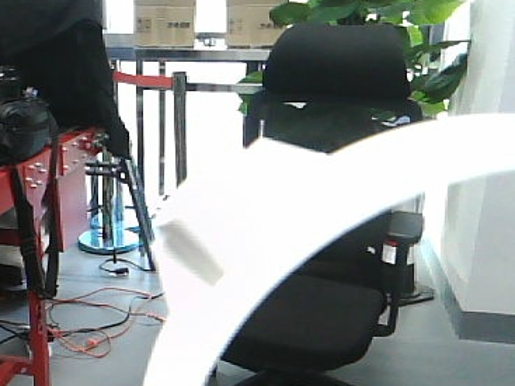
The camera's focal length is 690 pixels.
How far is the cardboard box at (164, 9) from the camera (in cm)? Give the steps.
Real size ~ 24.1 cm
Opposite edges: (135, 9), (194, 9)
Size in pixels = 194 - 135 = 59 px
Distance from the camera = focal length * real size / size in pixels = 690 * 24.1 / 59 = 281.8 cm
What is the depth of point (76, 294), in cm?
279.3
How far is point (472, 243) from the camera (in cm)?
231.8
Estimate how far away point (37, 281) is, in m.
1.890
